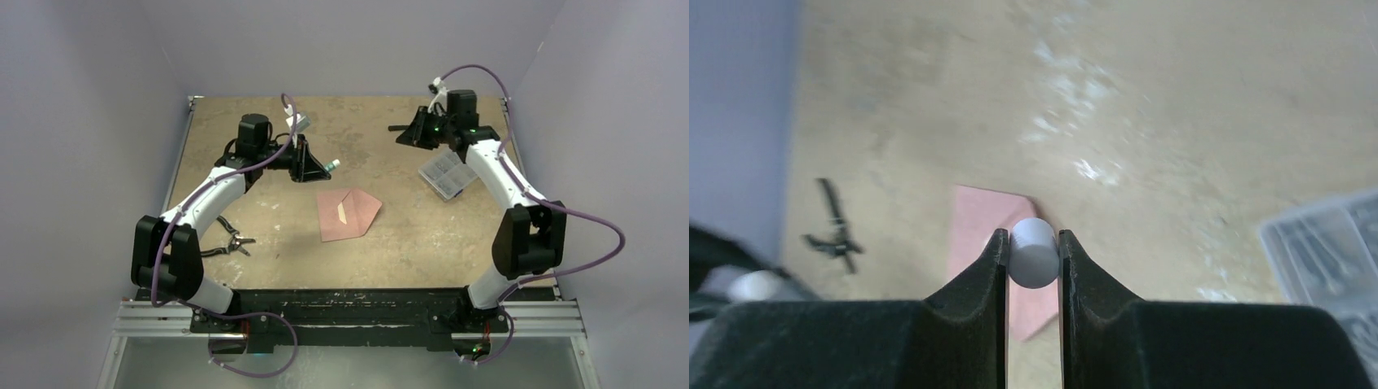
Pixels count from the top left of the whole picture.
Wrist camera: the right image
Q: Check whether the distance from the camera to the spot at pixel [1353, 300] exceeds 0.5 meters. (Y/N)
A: N
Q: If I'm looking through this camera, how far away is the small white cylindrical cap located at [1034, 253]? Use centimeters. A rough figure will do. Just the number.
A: 13
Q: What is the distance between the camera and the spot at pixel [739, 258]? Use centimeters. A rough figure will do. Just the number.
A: 27
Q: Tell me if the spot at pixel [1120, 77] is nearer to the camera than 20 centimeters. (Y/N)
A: N
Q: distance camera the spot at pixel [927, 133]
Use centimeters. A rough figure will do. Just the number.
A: 46
